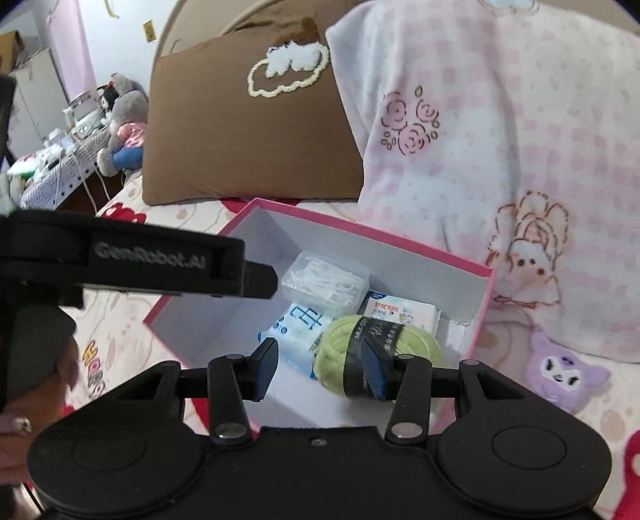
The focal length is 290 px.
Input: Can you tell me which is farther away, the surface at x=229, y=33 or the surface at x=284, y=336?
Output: the surface at x=229, y=33
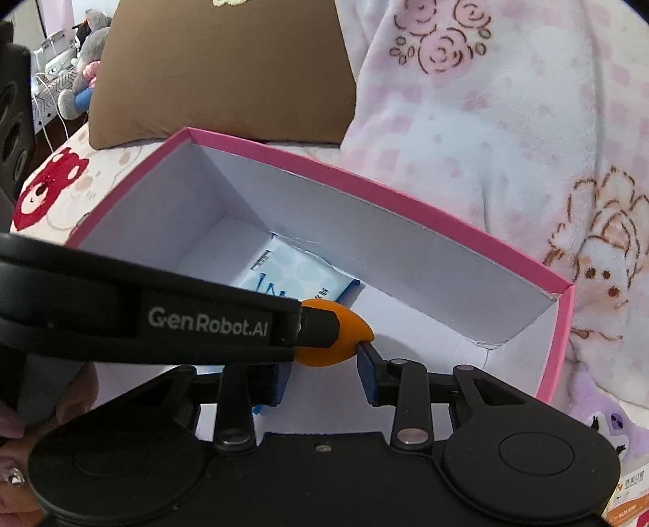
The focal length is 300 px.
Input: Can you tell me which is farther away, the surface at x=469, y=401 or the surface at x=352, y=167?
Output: the surface at x=352, y=167
